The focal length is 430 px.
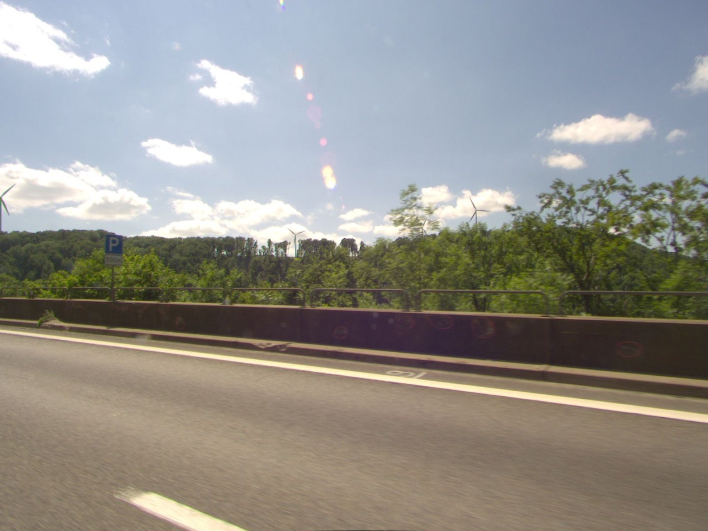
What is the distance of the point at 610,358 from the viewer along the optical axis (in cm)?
627

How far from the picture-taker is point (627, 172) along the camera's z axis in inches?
635

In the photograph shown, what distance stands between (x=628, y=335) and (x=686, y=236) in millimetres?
9747

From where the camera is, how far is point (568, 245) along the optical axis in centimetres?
1663

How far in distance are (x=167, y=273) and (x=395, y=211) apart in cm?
1509

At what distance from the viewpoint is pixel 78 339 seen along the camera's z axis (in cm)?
1116

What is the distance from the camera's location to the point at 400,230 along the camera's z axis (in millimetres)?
13603

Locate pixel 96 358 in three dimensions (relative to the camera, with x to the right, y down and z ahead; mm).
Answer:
(-5072, 1766, 8607)

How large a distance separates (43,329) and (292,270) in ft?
27.6

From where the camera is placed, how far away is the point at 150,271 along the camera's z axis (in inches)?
872

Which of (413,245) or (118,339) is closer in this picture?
(118,339)

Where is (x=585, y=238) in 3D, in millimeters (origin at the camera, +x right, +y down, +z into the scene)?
(8105, -911, 15073)

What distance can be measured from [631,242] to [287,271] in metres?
11.9

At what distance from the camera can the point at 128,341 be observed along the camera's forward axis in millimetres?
10638

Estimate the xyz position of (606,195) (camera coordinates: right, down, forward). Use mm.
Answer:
(9865, -2627, 16863)

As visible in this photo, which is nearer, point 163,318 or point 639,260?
point 163,318

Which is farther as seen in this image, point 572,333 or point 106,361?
point 106,361

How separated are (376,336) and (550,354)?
10.2ft

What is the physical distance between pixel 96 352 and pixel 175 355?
187 centimetres

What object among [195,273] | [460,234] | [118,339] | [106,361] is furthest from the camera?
[195,273]

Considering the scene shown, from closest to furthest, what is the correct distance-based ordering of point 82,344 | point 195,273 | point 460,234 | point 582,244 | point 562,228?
1. point 82,344
2. point 582,244
3. point 562,228
4. point 460,234
5. point 195,273

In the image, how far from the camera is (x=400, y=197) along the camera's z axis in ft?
45.6

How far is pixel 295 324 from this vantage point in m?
9.43
